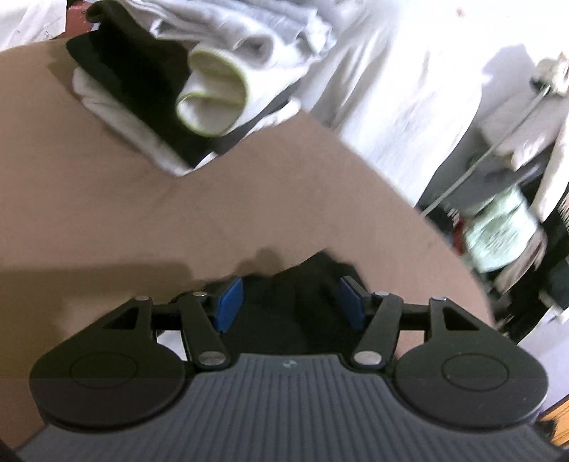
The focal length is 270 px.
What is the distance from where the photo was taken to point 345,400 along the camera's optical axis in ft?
0.16

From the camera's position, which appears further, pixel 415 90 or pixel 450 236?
pixel 450 236

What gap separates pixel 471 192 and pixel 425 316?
1247mm

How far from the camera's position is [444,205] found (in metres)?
1.13

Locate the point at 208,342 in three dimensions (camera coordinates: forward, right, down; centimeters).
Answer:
(7.0, -2.3, 3.3)

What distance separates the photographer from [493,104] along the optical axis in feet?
3.39

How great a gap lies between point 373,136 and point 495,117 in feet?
2.76

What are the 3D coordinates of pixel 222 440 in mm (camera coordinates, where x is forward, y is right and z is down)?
(38, -13, 41)

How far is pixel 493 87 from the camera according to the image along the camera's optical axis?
990 mm

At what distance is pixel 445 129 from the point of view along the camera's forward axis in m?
0.88

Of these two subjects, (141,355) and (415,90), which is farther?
(415,90)

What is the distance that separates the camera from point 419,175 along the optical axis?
3.150ft

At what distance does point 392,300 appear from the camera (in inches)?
3.77

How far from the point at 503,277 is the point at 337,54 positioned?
148.2cm

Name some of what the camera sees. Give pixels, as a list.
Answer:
- black garment (313, 270)

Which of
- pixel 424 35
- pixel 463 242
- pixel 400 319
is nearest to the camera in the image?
pixel 400 319

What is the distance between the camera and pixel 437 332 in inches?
2.71

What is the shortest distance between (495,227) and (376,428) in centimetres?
143.7
